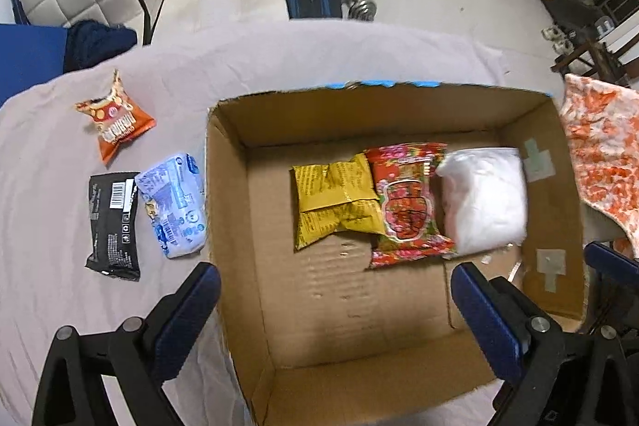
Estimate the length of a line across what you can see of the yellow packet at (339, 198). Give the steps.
Physical size: about 7.1 cm
Edge pixels: (298, 207), (375, 192)
Size in pixels = sqrt((375 - 298)^2 + (207 - 192)^2) = 78 px
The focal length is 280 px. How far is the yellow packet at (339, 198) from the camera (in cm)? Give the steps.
Distance = focal length * physical size / size in pixels = 280 * 7.1 / 78 = 25.5 cm
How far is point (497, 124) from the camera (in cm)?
29.5
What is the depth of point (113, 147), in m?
0.251
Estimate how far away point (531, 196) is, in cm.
27.1
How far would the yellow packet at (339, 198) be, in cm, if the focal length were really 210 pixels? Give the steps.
Distance = focal length * physical size / size in pixels = 210 * 7.1 / 78 = 19.1 cm
